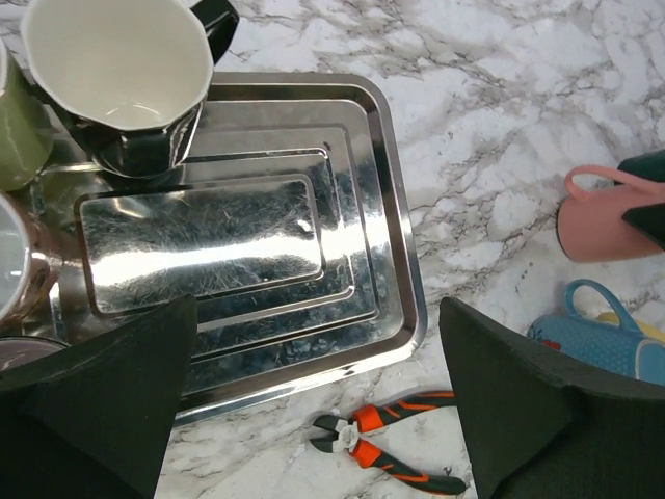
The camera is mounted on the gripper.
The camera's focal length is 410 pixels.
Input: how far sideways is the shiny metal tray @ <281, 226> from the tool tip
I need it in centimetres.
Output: 4 centimetres to the left
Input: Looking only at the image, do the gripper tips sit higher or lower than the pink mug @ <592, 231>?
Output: lower
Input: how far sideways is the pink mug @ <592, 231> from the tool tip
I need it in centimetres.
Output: 28 centimetres to the right
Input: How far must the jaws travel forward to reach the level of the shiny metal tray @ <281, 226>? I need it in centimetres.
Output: 15 centimetres
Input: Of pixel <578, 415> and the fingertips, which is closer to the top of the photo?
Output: the fingertips
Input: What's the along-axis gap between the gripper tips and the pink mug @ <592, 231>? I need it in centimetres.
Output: 21 centimetres
